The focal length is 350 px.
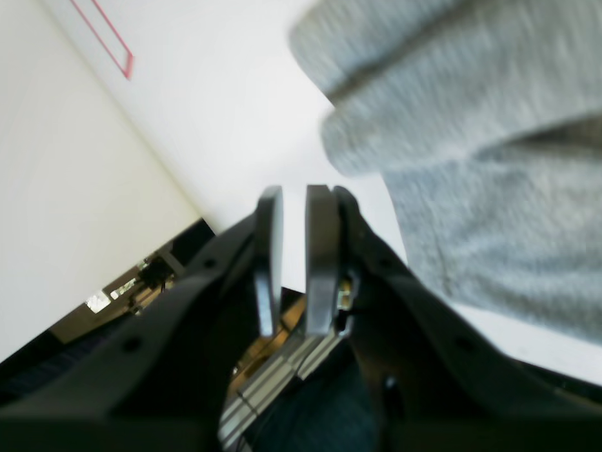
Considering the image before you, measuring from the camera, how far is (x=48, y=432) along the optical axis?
40mm

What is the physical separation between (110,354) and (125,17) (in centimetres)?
44.4

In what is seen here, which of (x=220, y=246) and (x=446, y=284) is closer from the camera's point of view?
(x=220, y=246)

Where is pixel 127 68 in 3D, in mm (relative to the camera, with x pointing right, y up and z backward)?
(-240, 218, -488)

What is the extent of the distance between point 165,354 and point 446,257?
17.3 centimetres

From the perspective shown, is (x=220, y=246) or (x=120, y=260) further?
(x=120, y=260)

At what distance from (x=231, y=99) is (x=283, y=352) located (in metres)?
0.613

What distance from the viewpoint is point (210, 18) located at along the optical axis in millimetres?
259

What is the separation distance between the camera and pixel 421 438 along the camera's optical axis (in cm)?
4.1

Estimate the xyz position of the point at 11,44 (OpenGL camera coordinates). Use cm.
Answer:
(-47.0, 29.4, -56.7)

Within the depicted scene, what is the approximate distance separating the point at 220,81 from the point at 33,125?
46.9cm

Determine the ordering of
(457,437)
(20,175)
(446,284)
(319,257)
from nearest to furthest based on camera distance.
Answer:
(457,437) < (319,257) < (446,284) < (20,175)

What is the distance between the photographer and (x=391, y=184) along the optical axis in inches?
7.77

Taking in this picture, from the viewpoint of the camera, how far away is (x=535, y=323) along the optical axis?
0.180 m

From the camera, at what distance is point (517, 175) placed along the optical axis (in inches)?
5.73

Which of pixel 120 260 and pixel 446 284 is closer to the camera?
pixel 446 284

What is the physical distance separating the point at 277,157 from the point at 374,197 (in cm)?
11.6

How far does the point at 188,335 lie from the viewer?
2.66 inches

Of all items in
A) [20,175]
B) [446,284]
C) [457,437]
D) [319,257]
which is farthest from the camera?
[20,175]

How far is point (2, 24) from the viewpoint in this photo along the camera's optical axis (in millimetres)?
560

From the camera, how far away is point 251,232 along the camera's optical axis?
0.097 metres

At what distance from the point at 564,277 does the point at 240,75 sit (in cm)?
24.9

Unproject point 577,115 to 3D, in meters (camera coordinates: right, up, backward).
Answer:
(0.091, 0.036, -0.115)
